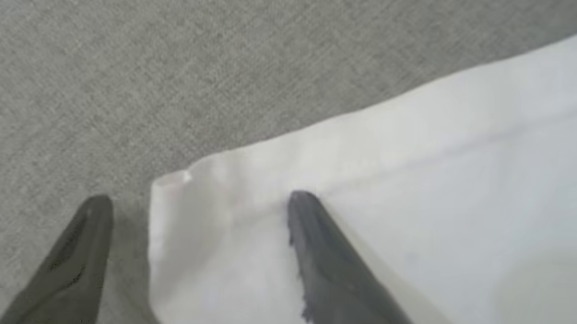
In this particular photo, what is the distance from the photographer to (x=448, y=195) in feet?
0.35

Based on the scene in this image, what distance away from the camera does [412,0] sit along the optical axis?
0.12 metres

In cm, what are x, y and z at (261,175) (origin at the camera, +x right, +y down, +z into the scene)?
(-0.7, 0.3, 10.8)

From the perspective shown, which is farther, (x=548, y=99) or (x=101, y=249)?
(x=548, y=99)

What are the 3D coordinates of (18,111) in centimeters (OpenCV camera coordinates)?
(-7.1, -1.4, 10.8)

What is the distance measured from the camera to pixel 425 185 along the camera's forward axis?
0.352ft

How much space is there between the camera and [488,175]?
0.11 m

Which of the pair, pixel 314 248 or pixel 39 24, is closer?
pixel 314 248

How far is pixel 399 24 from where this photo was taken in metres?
0.12

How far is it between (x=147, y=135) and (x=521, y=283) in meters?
0.09

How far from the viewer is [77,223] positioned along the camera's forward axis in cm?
8.7

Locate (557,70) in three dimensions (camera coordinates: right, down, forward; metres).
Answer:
(0.061, -0.021, 0.117)

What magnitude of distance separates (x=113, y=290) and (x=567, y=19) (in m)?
0.13

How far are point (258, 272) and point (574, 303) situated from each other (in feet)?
0.21

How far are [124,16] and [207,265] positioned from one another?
0.07m

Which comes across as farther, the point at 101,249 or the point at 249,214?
the point at 249,214

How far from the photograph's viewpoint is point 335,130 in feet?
0.36

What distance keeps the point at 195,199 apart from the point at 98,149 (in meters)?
0.03

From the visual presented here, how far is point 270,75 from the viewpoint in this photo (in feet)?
0.38

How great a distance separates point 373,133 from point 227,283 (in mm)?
48

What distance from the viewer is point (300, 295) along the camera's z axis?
0.10 meters
